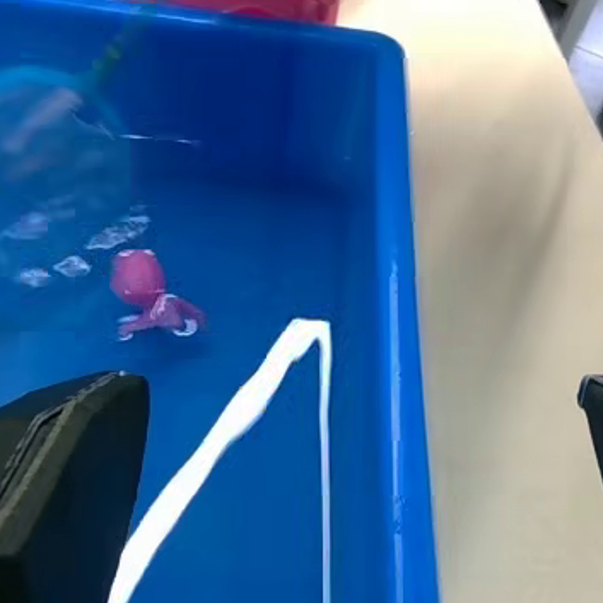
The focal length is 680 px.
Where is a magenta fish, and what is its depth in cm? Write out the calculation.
Pixel: (137, 281)
Opposite edges: (154, 255), (158, 327)
Span in pixels = √((158 − 154)² + (327 − 255)²) = 72 px
Actual span ≈ 2.2 cm
Depth = focal length × actual span ÷ span in pixels = 680 × 2.2 ÷ 72 = 20.8 cm
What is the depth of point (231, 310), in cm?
22.2
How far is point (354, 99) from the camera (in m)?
0.233
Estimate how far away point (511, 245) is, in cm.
31.0
